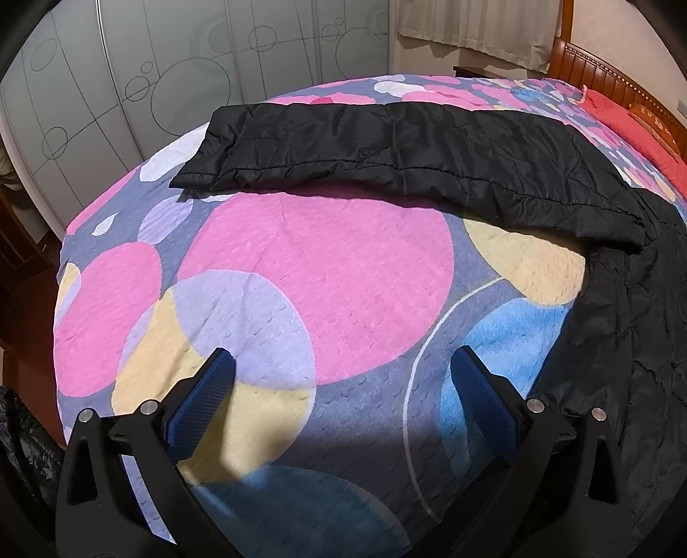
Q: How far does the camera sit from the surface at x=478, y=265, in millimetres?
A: 126
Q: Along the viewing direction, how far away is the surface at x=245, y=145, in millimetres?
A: 175
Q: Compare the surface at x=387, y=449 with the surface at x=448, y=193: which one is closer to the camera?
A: surface at x=387, y=449
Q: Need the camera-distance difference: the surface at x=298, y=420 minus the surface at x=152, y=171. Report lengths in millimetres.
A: -107
